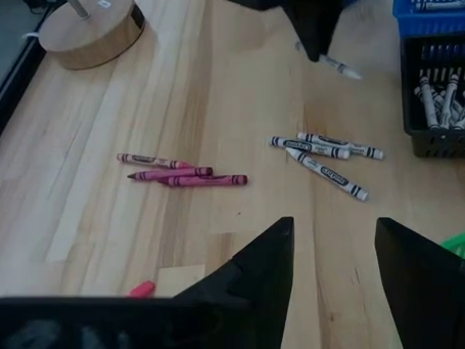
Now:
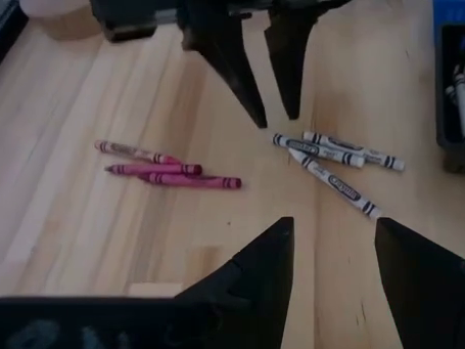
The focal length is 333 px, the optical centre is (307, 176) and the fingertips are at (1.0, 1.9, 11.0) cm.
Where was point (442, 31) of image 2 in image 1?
[405, 42]
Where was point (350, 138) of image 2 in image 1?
[336, 135]
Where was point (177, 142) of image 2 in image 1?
[189, 150]
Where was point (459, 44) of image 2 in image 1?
[421, 52]
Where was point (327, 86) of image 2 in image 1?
[315, 95]
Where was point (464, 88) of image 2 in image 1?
[428, 88]
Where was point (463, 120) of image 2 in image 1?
[428, 113]
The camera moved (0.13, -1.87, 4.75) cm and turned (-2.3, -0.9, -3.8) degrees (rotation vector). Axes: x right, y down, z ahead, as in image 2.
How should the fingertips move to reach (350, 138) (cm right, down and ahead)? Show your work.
Match in image 1: (336, 135)
Lens distortion: small, but the shift is too small to rely on once the turn is undone
Depth ≈ 26.9 cm
Right of the camera = (x - centre x) * depth / focal length = (350 - 307) * 26.9 / 333 = 3.5 cm
Down from the camera = (y - centre y) * depth / focal length = (138 - 176) * 26.9 / 333 = -3.1 cm
From the fingertips = (right, down, depth) - fingertips = (3.5, -3.1, 26.9) - (1.0, 1.9, 11.0) = (2.5, -5.0, 15.9) cm
Would closing now pinch that exact spot? no
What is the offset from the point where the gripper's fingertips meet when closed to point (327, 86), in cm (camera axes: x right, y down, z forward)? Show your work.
Match in image 1: (315, 95)
Lens distortion: small
With the camera's turn undone = (315, 95) rotated by (2.3, 0.9, 3.8) degrees = (326, 82)
Parallax in y = 82 - 86 = -4 px, too small to triangulate
Depth ≈ 29.9 cm
Right of the camera = (x - centre x) * depth / focal length = (327 - 307) * 29.9 / 333 = 1.8 cm
Down from the camera = (y - centre y) * depth / focal length = (86 - 176) * 29.9 / 333 = -8.1 cm
From the fingertips = (right, down, depth) - fingertips = (1.8, -8.1, 29.9) - (1.0, 1.9, 11.0) = (0.8, -10.0, 18.9) cm
Would closing now pinch that exact spot? no
